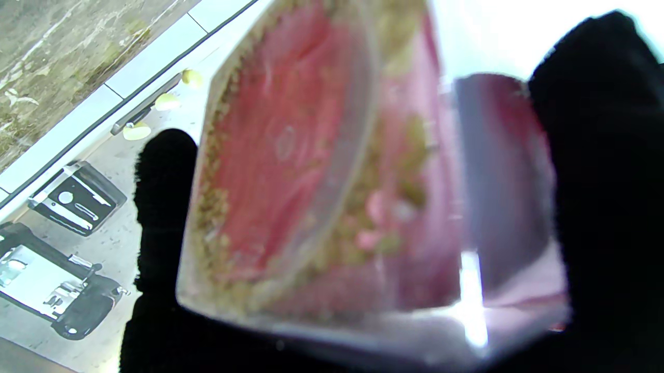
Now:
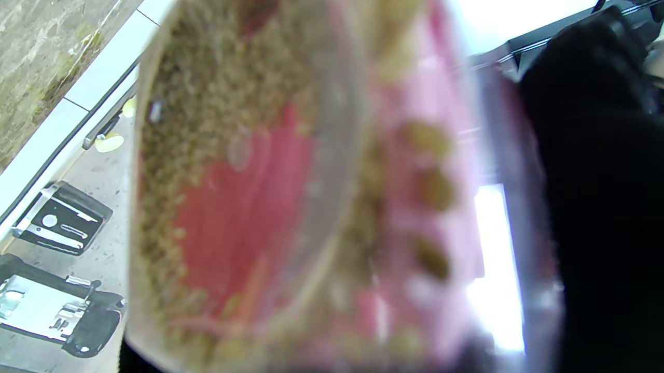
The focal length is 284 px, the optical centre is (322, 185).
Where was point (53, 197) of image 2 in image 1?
[73, 175]
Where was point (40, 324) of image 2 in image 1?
[35, 298]
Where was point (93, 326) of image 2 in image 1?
[85, 309]
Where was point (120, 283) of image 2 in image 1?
[120, 270]
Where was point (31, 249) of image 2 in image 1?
[42, 222]
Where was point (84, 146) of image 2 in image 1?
[112, 131]
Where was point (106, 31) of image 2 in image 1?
[156, 28]
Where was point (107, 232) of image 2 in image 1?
[117, 217]
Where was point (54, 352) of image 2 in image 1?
[42, 328]
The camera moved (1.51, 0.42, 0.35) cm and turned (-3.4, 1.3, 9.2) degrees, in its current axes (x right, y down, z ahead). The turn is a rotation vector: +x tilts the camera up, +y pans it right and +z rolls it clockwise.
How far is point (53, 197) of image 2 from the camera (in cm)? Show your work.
In image 1: (73, 175)
Lens distortion: small
Without the rotation = (73, 175) rotated by (3.4, -1.3, -9.2) degrees = (62, 199)
Shift in x = 62 − 53 = 9 px, too small to triangulate
Estimated depth ≈ 49.1 cm
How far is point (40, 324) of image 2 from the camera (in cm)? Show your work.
In image 1: (35, 298)
Lens distortion: too large to triangulate
Estimated depth ≈ 47.3 cm
